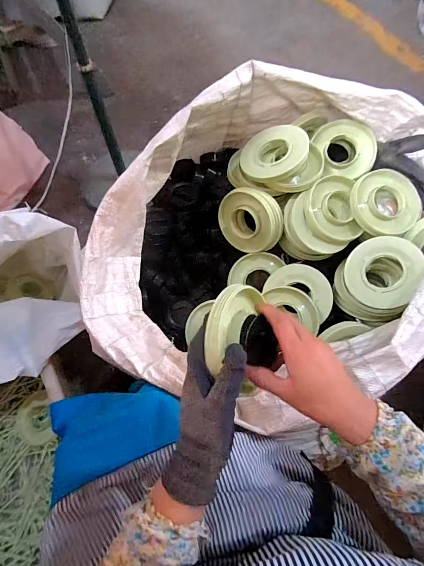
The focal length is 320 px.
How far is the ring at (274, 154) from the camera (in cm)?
60.5
